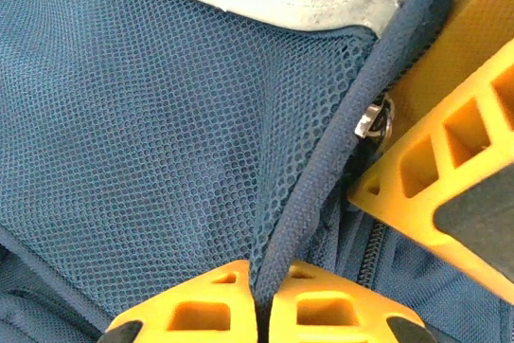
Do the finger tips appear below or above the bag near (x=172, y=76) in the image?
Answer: below
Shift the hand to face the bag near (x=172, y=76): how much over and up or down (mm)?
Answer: 27 left, 40 up
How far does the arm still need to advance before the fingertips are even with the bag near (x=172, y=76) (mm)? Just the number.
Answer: 41
